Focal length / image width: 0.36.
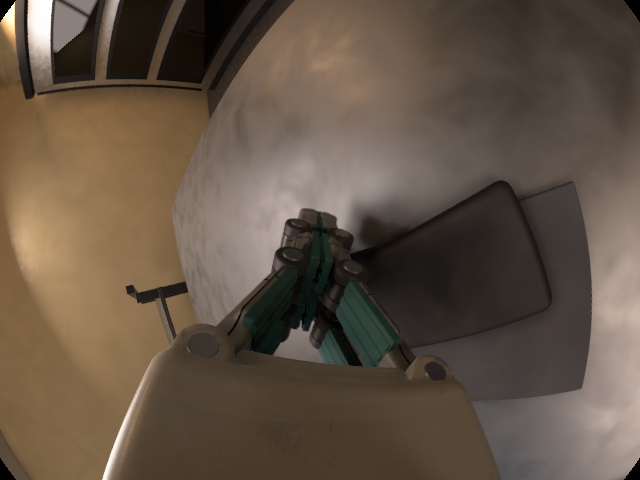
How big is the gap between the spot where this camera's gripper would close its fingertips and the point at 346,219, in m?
0.038

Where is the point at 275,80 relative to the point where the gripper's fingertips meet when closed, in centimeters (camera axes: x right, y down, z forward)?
(-3.8, -16.9, 4.5)

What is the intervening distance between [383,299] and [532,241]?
0.092 metres

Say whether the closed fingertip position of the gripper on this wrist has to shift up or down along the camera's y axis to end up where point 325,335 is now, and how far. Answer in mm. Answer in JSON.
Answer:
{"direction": "down", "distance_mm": 35}

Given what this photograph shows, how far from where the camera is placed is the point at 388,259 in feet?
0.429

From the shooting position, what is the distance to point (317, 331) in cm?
10.7

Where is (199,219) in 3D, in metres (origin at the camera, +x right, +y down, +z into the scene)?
(-0.228, -0.039, 0.401)

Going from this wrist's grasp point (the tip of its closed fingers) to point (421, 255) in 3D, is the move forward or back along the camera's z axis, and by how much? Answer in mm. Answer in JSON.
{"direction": "back", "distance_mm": 33}

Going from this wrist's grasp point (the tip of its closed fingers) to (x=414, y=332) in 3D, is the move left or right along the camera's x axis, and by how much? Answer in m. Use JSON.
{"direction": "right", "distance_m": 0.063}

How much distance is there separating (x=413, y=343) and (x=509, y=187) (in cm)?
10.3

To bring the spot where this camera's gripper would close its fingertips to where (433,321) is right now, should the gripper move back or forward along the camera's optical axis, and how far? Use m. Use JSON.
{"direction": "back", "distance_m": 0.034}

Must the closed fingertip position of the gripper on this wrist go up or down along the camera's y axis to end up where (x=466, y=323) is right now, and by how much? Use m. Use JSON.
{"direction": "down", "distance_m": 0.035}

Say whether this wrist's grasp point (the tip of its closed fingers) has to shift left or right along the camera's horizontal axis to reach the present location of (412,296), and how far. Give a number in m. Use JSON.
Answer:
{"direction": "right", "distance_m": 0.059}

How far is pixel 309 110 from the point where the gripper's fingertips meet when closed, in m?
0.117

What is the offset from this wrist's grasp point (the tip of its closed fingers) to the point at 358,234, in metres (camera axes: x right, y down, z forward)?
(0.033, -0.013, 0.010)

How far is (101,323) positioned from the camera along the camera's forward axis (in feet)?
3.738

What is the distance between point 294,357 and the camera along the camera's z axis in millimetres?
244

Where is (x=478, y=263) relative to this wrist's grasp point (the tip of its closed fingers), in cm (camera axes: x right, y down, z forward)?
(8.3, 0.2, -5.4)

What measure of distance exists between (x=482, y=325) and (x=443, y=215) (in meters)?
0.062

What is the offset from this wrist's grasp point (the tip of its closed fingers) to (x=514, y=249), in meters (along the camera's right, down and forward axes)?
(0.095, -0.005, -0.068)
